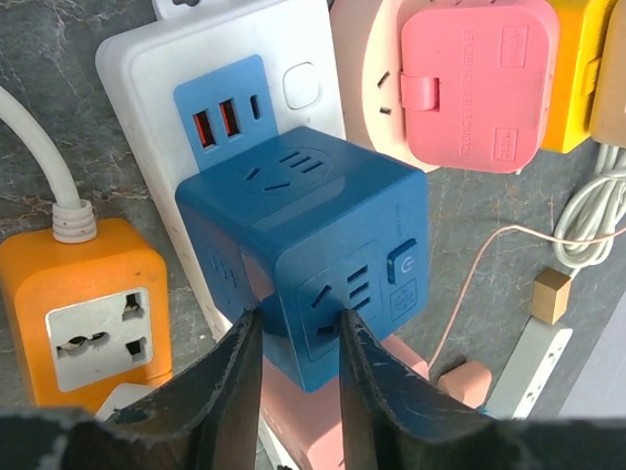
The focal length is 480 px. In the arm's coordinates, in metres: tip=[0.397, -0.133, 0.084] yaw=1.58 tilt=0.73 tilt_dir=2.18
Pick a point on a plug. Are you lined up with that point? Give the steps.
Plug: at (83, 290)
Where the gripper would land if it went straight down: (298, 319)
Error right in the picture ≈ -0.051 m
Error up in the picture ≈ 0.005 m
Picture right, in the arm's axes = (cos(yaw), sin(yaw)) = (cos(1.58), sin(1.58)) = (-0.009, 1.000)
Picture up, in the arm's axes = (-sin(yaw), cos(yaw)) = (-1.000, -0.009)
Move = error right * picture right + error up * picture up = -0.051 * (-0.009, 1.000) + 0.005 * (-1.000, -0.009) = (-0.005, -0.051) m
New position = tip + move = (0.397, -0.133) + (-0.005, -0.051) = (0.392, -0.184) m
Length of the move = sqrt((-0.005)^2 + (-0.051)^2) = 0.051 m
Lined up (within 0.02 m)? 0.051 >= 0.02, so no
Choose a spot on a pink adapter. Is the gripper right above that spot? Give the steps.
Pink adapter: at (478, 41)
Where the gripper would land if it went straight down: (298, 319)
Error right in the picture ≈ 0.093 m
Error up in the picture ≈ 0.074 m
Picture right, in the arm's axes = (cos(yaw), sin(yaw)) = (cos(1.58), sin(1.58)) = (-0.009, 1.000)
Picture up, in the arm's axes = (-sin(yaw), cos(yaw)) = (-1.000, -0.009)
Move = error right * picture right + error up * picture up = 0.093 * (-0.009, 1.000) + 0.074 * (-1.000, -0.009) = (-0.075, 0.092) m
New position = tip + move = (0.397, -0.133) + (-0.075, 0.092) = (0.322, -0.041) m
Length of the move = sqrt((-0.075)^2 + 0.092^2) = 0.119 m
Lined up (within 0.02 m)? 0.119 >= 0.02, so no
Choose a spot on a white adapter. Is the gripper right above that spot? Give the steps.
White adapter: at (543, 341)
Where the gripper would land if it went straight down: (298, 319)
Error right in the picture ≈ 0.361 m
Error up in the picture ≈ -0.222 m
Picture right, in the arm's axes = (cos(yaw), sin(yaw)) = (cos(1.58), sin(1.58)) = (-0.009, 1.000)
Picture up, in the arm's axes = (-sin(yaw), cos(yaw)) = (-1.000, -0.009)
Move = error right * picture right + error up * picture up = 0.361 * (-0.009, 1.000) + (-0.222) * (-1.000, -0.009) = (0.219, 0.363) m
New position = tip + move = (0.397, -0.133) + (0.219, 0.363) = (0.616, 0.230) m
Length of the move = sqrt(0.219^2 + 0.363^2) = 0.424 m
Lined up (within 0.02 m)? 0.424 >= 0.02, so no
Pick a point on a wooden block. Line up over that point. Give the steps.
Wooden block: at (553, 283)
Where the gripper would land if it went straight down: (298, 319)
Error right in the picture ≈ 0.356 m
Error up in the picture ≈ -0.152 m, ignoring height (the point only appears above the landing spot because of the viewpoint)
Picture right, in the arm's axes = (cos(yaw), sin(yaw)) = (cos(1.58), sin(1.58)) = (-0.009, 1.000)
Picture up, in the arm's axes = (-sin(yaw), cos(yaw)) = (-1.000, -0.009)
Move = error right * picture right + error up * picture up = 0.356 * (-0.009, 1.000) + (-0.152) * (-1.000, -0.009) = (0.149, 0.357) m
New position = tip + move = (0.397, -0.133) + (0.149, 0.357) = (0.546, 0.224) m
Length of the move = sqrt(0.149^2 + 0.357^2) = 0.387 m
Already lined up (within 0.02 m)? 0.387 >= 0.02, so no
